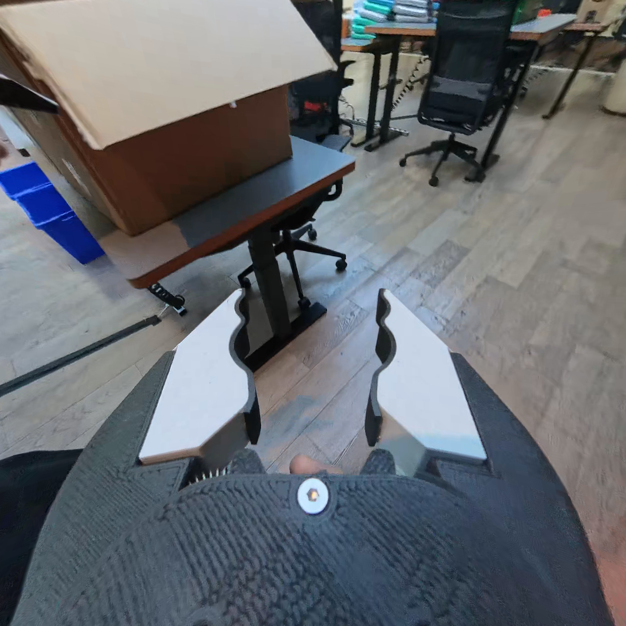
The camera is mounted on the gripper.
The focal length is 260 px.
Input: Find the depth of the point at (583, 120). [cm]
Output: 292
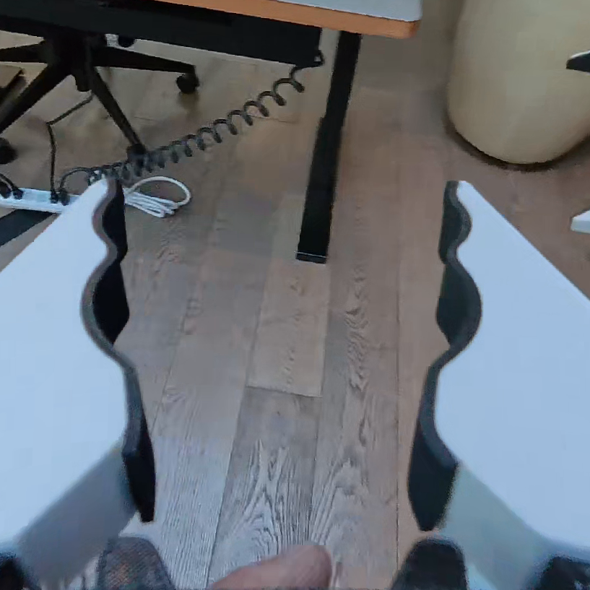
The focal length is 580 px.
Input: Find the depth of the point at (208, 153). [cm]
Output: 168
